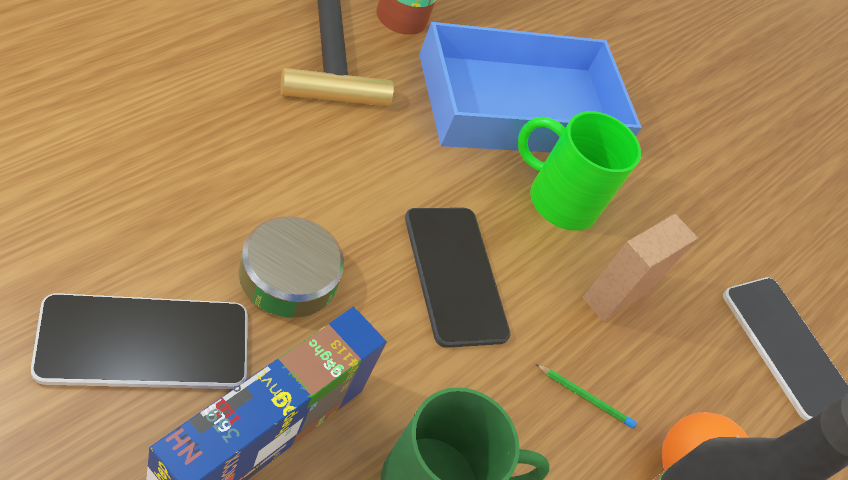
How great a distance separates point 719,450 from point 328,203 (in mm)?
423

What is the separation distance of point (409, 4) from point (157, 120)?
0.995ft

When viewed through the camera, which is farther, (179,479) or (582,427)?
(582,427)

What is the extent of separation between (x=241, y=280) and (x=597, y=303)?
1.073 feet

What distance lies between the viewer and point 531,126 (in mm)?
856

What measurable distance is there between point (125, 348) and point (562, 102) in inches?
21.65

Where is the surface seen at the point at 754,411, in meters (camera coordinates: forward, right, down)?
(0.814, 0.306, 0.159)

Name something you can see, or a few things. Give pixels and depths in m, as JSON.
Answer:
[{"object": "tray", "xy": [516, 84], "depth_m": 0.982}, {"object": "box", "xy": [639, 266], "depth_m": 0.762}]

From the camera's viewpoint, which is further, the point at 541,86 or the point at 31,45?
the point at 541,86

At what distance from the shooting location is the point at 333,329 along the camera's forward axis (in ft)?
2.095

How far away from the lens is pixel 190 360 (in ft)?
2.226

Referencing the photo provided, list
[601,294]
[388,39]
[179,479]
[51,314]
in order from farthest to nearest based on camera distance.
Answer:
[388,39] → [601,294] → [51,314] → [179,479]

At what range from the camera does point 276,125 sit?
0.852 meters

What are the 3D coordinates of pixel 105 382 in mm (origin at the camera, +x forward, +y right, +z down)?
(651, -236, 105)

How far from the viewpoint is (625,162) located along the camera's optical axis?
0.859m

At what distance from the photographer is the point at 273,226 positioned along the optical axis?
74.0 centimetres

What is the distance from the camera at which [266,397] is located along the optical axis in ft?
1.948

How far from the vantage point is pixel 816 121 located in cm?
110.7
